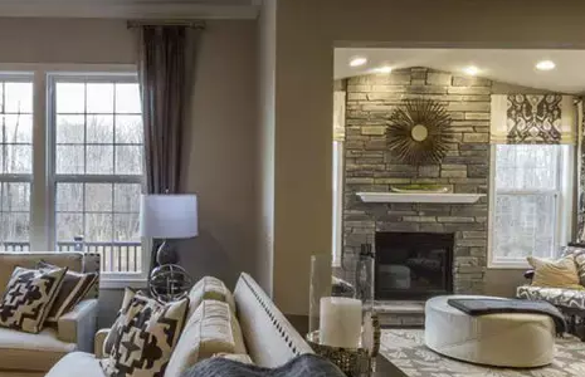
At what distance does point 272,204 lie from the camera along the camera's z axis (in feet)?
11.3

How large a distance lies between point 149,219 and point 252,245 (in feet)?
3.45

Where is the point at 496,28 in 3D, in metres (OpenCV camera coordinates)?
(1.26, -1.01, 3.68)

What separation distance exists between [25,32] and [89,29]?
0.52m

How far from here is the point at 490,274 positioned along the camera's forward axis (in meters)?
6.26

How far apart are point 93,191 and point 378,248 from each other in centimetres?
327

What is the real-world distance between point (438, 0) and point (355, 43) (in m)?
0.58

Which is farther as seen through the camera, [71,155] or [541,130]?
[541,130]

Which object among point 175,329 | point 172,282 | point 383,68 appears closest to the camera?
point 175,329

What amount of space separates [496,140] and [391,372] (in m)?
5.24

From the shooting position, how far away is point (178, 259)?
406 cm

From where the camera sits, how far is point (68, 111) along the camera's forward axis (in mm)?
4202

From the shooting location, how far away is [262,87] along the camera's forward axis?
4055 mm

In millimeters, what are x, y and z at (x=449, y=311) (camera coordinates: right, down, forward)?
(1227, 991, 4407)

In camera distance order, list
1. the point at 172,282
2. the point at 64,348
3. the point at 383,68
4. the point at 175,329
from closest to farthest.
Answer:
1. the point at 175,329
2. the point at 64,348
3. the point at 172,282
4. the point at 383,68

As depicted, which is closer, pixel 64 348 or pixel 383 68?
pixel 64 348

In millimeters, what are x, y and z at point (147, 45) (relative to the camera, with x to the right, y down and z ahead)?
(-1150, -1120, 4110)

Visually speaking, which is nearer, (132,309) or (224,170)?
(132,309)

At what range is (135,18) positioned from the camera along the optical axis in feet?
13.7

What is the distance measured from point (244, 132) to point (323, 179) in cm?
114

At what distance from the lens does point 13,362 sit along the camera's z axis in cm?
262

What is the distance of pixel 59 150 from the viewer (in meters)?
4.18

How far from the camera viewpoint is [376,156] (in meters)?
6.16
